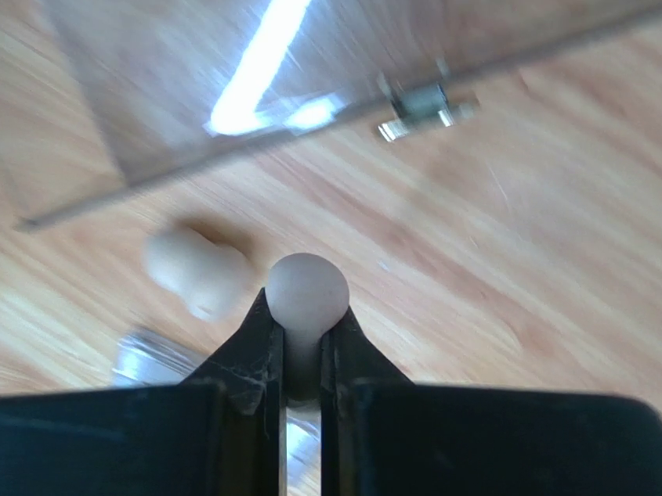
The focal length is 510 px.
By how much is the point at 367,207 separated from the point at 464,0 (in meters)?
0.096

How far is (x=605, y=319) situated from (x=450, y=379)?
0.080 metres

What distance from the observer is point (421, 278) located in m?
0.251

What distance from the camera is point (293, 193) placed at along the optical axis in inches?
9.74

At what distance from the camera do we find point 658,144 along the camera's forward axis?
209 millimetres

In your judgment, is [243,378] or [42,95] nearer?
[243,378]

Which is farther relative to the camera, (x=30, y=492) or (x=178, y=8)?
(x=178, y=8)

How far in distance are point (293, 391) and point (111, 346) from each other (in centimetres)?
23.2

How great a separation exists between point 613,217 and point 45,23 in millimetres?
280

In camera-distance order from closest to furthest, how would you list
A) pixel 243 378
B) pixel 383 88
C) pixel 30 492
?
pixel 30 492 < pixel 243 378 < pixel 383 88

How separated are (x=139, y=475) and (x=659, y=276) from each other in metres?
0.252

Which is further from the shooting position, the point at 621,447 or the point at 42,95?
the point at 42,95

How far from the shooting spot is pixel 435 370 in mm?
269

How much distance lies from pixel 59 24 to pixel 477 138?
0.672 ft

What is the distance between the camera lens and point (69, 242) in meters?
0.285

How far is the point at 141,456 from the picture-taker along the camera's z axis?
0.109ft

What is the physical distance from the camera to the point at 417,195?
236 mm

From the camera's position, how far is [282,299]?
0.385 feet

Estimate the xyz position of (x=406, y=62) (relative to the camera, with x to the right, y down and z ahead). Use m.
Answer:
(0.032, -0.079, 0.215)

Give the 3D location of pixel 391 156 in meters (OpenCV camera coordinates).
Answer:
(0.027, -0.042, 0.232)

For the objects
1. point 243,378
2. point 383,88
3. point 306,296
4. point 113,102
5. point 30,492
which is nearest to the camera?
point 30,492

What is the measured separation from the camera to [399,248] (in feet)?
0.812

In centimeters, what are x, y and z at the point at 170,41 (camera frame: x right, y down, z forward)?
(-7.5, -9.6, 23.1)
